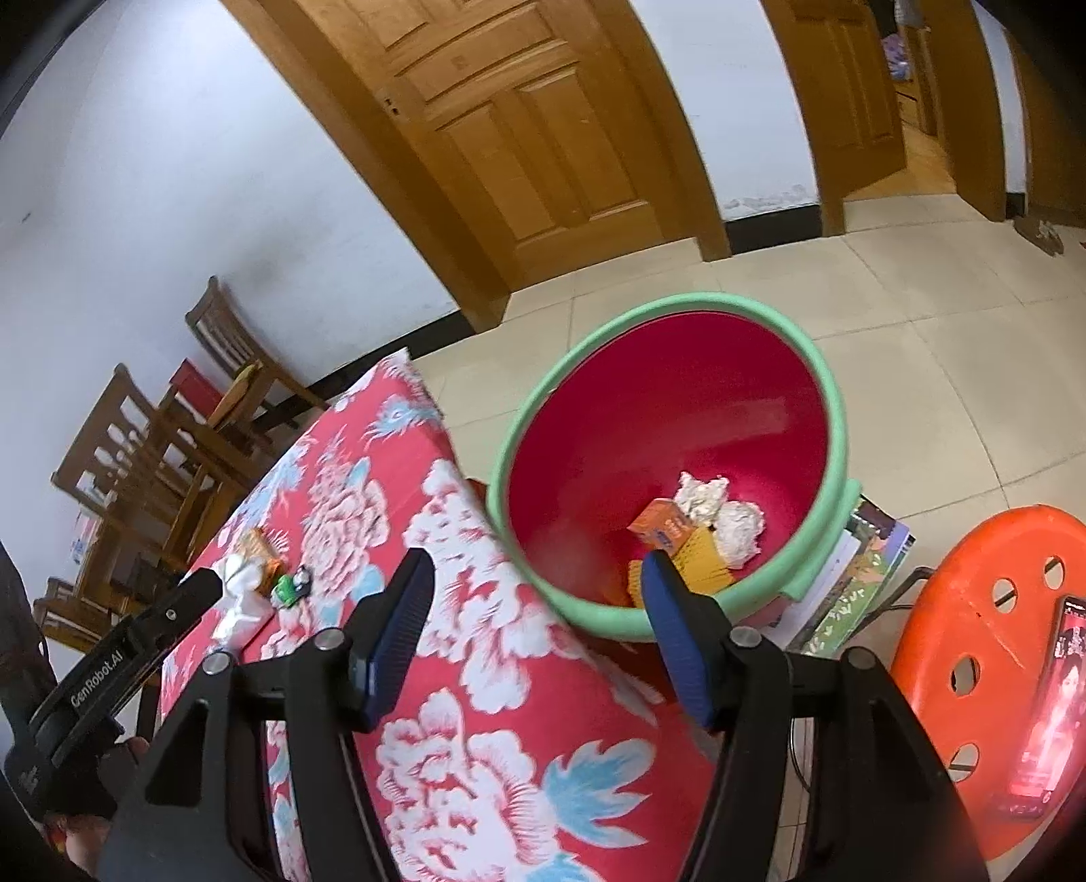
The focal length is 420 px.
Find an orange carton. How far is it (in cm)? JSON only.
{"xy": [662, 525], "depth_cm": 42.1}
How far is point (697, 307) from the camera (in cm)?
28.6
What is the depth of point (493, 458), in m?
1.13
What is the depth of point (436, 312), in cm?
153.1
